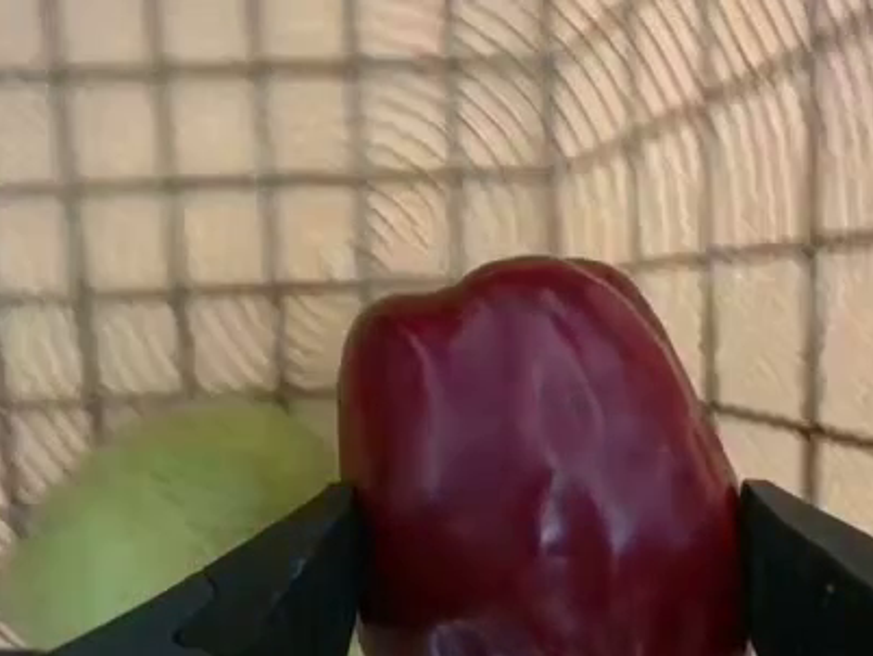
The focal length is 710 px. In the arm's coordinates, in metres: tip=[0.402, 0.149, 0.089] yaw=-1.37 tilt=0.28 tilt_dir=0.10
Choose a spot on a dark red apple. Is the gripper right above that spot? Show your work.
Dark red apple: at (541, 511)
Spot straight below the gripper: (534, 514)
Gap right in the picture ≈ -0.001 m
Gap up in the picture ≈ 0.004 m
Picture right, in the arm's axes = (cos(yaw), sin(yaw)) = (cos(-1.37), sin(-1.37)) = (0.199, -0.980)
Picture up, in the arm's axes = (-sin(yaw), cos(yaw)) = (0.980, 0.199)
Move = gap right × picture right + gap up × picture up = -0.001 × (0.199, -0.980) + 0.004 × (0.980, 0.199) = (0.004, 0.002) m
Goal = tip + move = (0.402, 0.149) + (0.004, 0.002) = (0.406, 0.151) m
Distance to move = √(0.004² + 0.002²) = 0.004 m
Lined up (within 0.02 m)? 0.004 < 0.02, so yes
